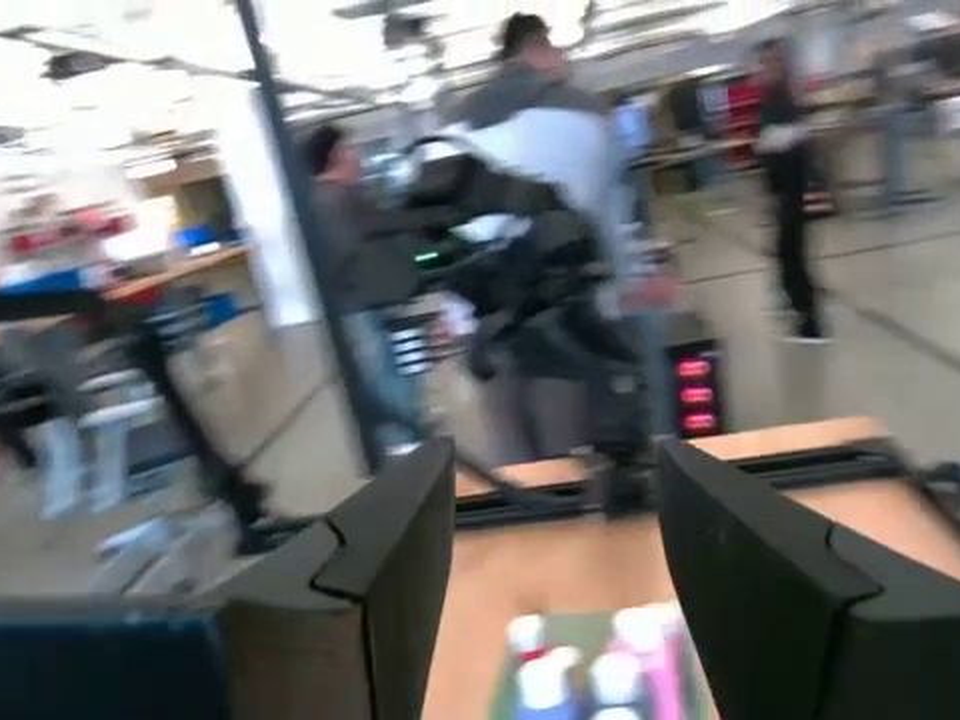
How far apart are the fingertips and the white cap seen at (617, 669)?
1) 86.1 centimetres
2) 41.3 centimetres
2
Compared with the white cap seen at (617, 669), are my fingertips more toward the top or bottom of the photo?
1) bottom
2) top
2
